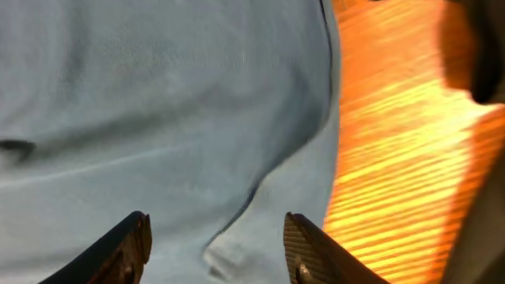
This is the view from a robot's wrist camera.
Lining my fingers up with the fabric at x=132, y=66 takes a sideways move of 57 mm to the left.
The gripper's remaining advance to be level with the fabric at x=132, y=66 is 122 mm.
